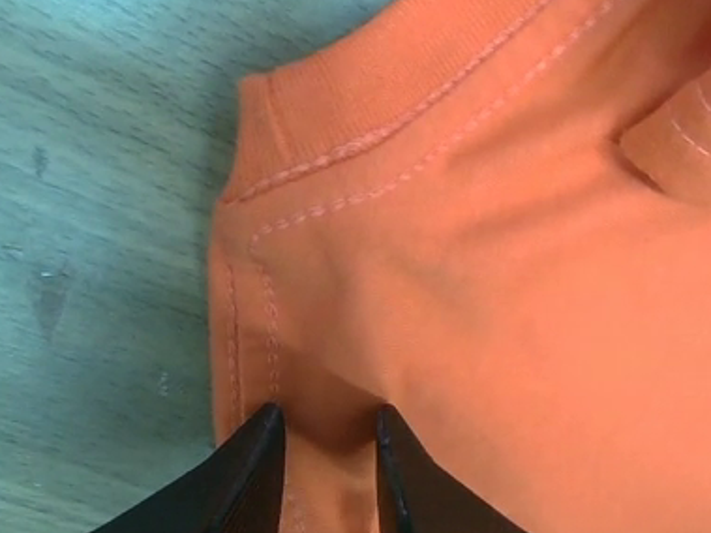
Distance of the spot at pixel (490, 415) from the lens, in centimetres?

Around 15.3 centimetres.

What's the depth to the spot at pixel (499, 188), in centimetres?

Roughly 14.0 centimetres from the viewpoint.

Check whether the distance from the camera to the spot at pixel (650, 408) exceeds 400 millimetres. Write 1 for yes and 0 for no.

0

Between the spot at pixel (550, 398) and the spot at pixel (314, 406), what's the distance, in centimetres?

Approximately 5.1 centimetres.

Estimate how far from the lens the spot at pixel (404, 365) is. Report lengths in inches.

5.7 inches from the camera.

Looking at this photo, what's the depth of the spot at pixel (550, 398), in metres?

Its depth is about 0.155 metres.

